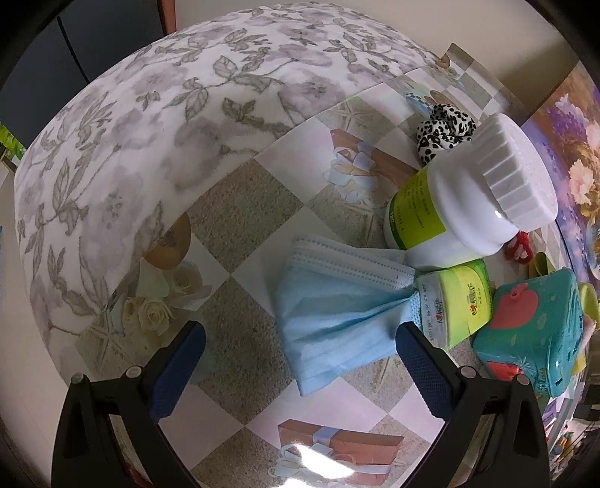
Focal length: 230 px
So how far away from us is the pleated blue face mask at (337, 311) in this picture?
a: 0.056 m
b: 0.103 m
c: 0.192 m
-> b
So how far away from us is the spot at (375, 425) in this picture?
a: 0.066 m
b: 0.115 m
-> b
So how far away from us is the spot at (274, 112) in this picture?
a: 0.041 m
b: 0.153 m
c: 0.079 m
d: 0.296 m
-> b
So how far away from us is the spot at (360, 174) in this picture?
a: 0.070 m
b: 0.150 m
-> b
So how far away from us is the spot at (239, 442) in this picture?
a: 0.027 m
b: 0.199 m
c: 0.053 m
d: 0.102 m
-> d
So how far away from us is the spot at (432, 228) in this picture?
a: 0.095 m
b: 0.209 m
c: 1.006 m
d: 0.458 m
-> a
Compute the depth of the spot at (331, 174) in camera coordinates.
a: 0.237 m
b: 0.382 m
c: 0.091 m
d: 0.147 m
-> d
